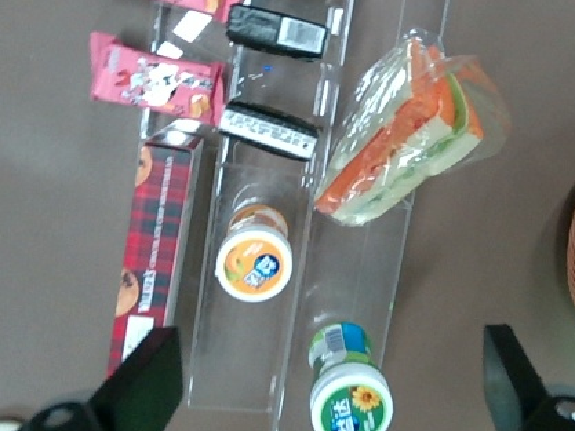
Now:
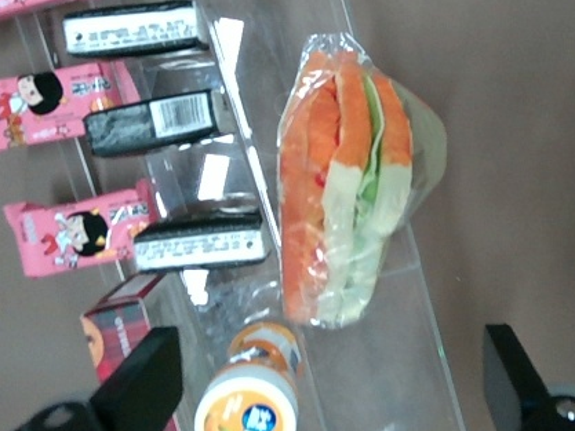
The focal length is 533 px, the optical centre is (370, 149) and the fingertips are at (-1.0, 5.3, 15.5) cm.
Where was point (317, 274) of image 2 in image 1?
[363, 183]
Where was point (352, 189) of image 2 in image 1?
[436, 137]
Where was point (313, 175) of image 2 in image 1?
[417, 118]
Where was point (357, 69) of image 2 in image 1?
[444, 65]
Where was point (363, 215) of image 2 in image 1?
[428, 156]
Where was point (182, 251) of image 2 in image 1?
[256, 129]
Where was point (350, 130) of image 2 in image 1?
[445, 103]
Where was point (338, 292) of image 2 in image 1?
[364, 201]
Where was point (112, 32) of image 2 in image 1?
out of view
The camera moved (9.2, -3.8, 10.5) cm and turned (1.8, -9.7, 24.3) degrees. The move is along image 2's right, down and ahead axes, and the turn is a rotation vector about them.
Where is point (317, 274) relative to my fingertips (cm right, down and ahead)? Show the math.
Same point in image 1: (363, 183)
Lens distortion: small
Corrected for the turn = (363, 183) rotated by (-1.8, 9.7, -24.3) degrees = (470, 181)
Parallax in x = 470 - 317 = 153 px
Pixels from centre = 470 - 370 = 100 px
Depth = (focal length × move right - pixels from centre × move ahead) / parallax = (533 × 9.2 - 100 × 10.5) / 153 = (4903.6 - 1050) / 153 = 3853.6 / 153 = 25.2 cm
Right of the camera = (x - centre x) × depth / focal length = (317 - 370) × 25.2 / 533 = -2.5 cm
Down from the camera = (y - centre y) × depth / focal length = (274 - 149) × 25.2 / 533 = 5.9 cm
Offset = (right, down, depth) - fingertips = (-2.5, 5.9, 25.2) - (-1.0, 5.3, 15.5) = (-1.5, 0.6, 9.7) cm
Between the fingers? no
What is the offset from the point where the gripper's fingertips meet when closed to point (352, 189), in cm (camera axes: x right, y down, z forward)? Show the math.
Same point in image 1: (436, 137)
Lens distortion: small
Corrected for the turn = (436, 137) rotated by (-1.8, 9.7, -24.3) degrees = (520, 107)
Parallax in x = 520 - 352 = 168 px
Pixels from centre = 520 - 370 = 150 px
Depth = (focal length × move right - pixels from centre × move ahead) / parallax = (533 × 9.2 - 150 × 10.5) / 168 = (4903.6 - 1575) / 168 = 3328.6 / 168 = 19.8 cm
Right of the camera = (x - centre x) × depth / focal length = (352 - 370) × 19.8 / 533 = -0.7 cm
Down from the camera = (y - centre y) × depth / focal length = (189 - 149) × 19.8 / 533 = 1.5 cm
Offset = (right, down, depth) - fingertips = (-0.7, 1.5, 19.8) - (-1.0, 5.3, 15.5) = (0.3, -3.8, 4.3) cm
Between the fingers? no
